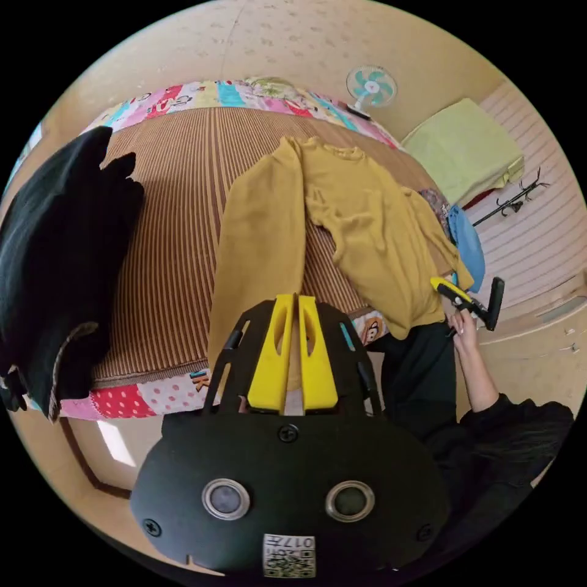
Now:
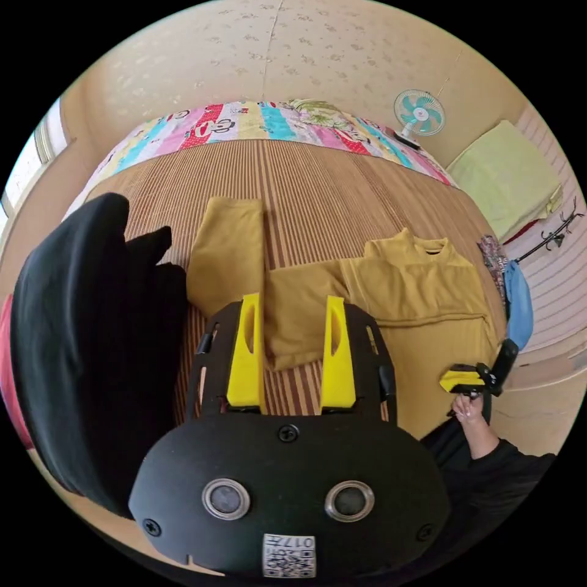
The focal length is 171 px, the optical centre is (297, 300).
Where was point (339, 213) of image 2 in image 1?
[268, 148]
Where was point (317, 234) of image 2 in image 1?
[246, 160]
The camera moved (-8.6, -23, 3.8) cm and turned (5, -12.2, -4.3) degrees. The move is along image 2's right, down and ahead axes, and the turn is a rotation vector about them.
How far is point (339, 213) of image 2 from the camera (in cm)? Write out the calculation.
Match in image 1: (268, 148)
Lens distortion: too large to triangulate
Estimated depth ≈ 48.3 cm
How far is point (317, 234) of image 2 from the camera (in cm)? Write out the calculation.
Match in image 1: (246, 160)
Lens distortion: too large to triangulate
Estimated depth ≈ 43.8 cm
